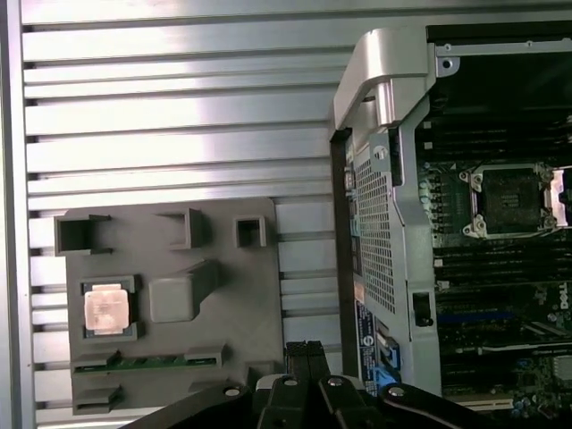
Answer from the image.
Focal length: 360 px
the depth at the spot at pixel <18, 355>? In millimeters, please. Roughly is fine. 366
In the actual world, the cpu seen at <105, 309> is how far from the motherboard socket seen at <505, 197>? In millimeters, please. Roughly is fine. 417
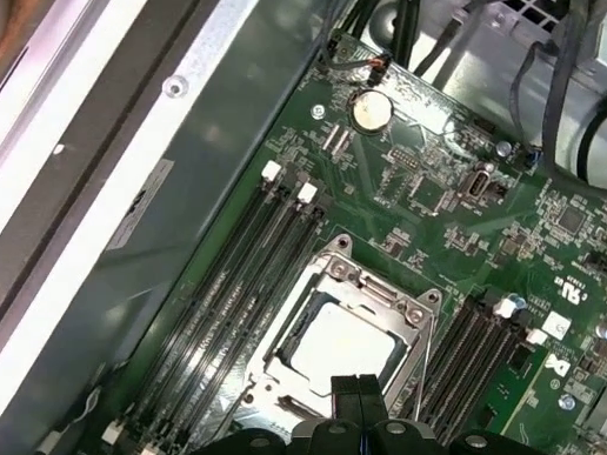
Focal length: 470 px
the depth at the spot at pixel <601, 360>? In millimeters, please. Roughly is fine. 245
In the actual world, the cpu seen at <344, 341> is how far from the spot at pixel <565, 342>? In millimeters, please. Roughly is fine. 121
